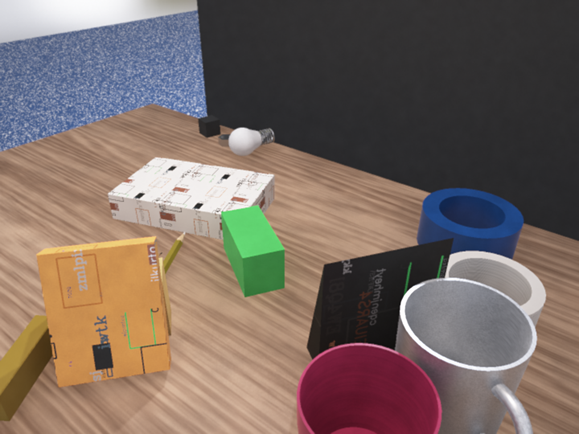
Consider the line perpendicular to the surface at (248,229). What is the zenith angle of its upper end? 0°
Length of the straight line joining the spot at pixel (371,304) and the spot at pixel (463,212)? 0.275 metres
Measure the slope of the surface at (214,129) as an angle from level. 90°
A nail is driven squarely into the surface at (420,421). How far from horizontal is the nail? 7°
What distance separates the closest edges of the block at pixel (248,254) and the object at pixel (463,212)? 0.181 metres
